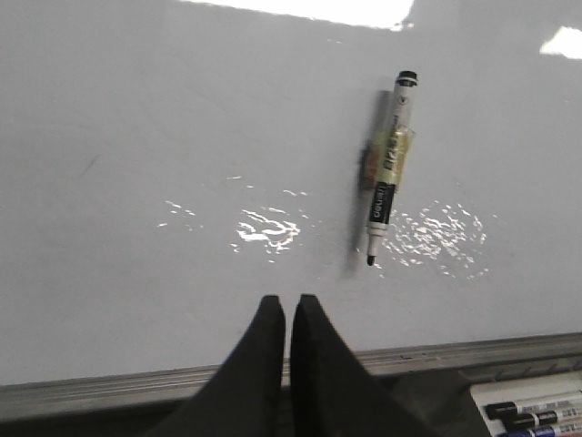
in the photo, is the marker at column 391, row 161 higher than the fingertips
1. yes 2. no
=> 1. yes
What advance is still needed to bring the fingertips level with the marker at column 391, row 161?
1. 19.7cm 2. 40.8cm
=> 1. 19.7cm
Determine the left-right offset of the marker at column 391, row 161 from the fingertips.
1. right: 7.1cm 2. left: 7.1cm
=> 1. right: 7.1cm
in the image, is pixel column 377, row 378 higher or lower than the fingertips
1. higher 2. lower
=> 2. lower
